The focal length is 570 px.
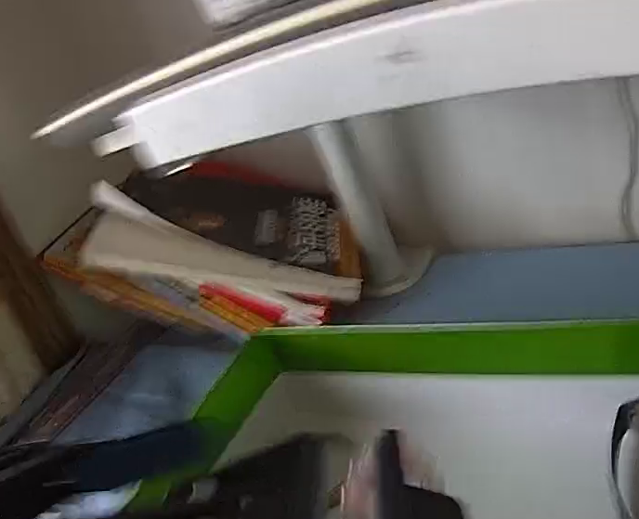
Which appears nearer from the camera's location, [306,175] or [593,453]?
[593,453]

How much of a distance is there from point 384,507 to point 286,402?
0.874 feet

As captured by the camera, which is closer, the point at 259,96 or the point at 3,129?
the point at 259,96

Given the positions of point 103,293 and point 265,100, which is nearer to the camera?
point 265,100

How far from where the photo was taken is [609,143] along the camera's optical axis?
0.41m

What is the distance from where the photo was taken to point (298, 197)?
53.2 cm

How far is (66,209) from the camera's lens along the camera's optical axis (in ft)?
1.85

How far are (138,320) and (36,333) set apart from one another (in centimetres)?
12.0

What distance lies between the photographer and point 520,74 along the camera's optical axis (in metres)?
0.14

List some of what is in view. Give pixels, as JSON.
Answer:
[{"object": "pink bead bracelet", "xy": [363, 490]}]

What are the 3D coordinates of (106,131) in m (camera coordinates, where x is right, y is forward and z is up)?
(-0.103, 0.259, 0.063)

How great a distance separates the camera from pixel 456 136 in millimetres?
463

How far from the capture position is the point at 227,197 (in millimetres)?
516

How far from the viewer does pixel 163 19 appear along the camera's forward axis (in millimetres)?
519

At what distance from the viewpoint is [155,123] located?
0.696 feet

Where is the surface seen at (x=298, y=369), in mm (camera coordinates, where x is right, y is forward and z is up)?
(-13, 347, -67)

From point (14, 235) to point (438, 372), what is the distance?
1.381ft

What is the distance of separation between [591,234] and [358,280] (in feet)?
0.69
